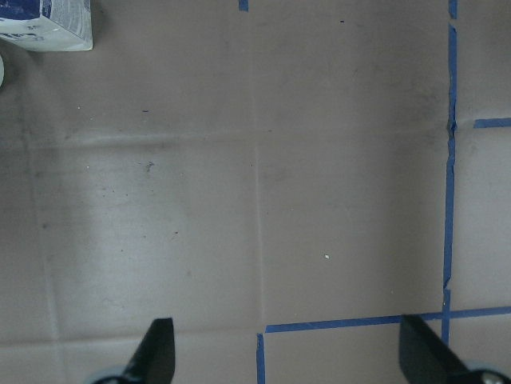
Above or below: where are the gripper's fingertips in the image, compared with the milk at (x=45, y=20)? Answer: below
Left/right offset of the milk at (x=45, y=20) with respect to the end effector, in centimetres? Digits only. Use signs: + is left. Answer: 18.8
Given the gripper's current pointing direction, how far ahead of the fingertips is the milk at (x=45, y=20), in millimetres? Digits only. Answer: 161
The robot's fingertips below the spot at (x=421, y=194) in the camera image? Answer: yes
